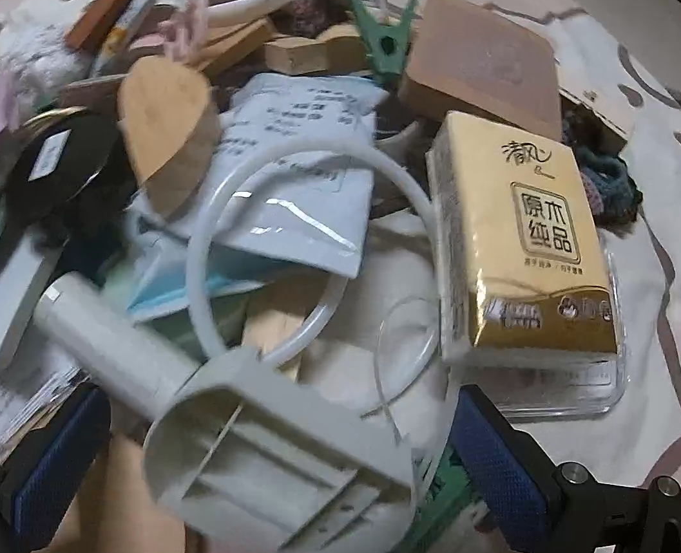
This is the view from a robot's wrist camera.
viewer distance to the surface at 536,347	0.093 m.
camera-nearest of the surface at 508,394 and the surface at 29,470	The surface at 29,470.
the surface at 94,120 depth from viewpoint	0.107 m.
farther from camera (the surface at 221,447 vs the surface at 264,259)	The surface at 264,259.
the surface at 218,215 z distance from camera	0.102 m.
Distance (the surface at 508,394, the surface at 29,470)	0.133 m.
